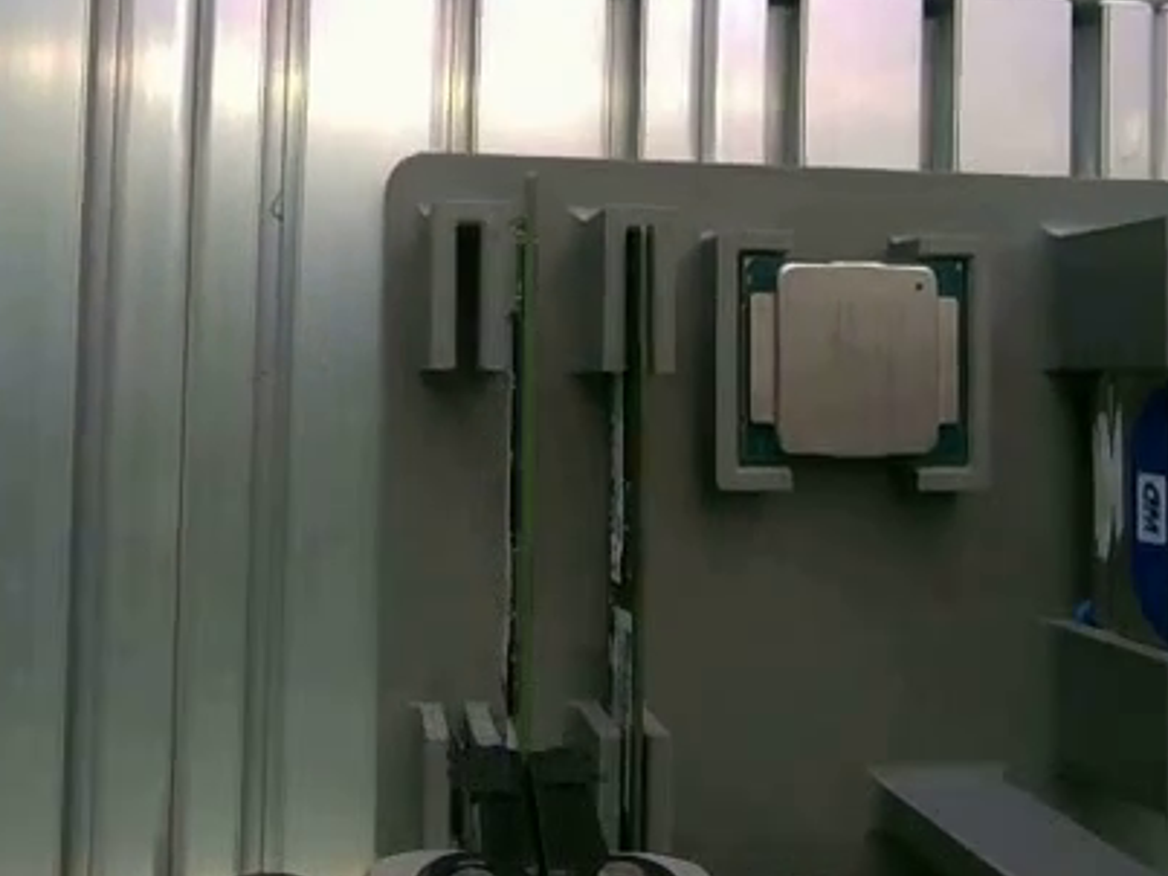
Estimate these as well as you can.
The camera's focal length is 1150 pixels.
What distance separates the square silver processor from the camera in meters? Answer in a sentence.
The distance between the lens and the square silver processor is 0.25m.
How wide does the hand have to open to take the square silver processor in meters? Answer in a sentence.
The square silver processor is roughly 0.04m across.
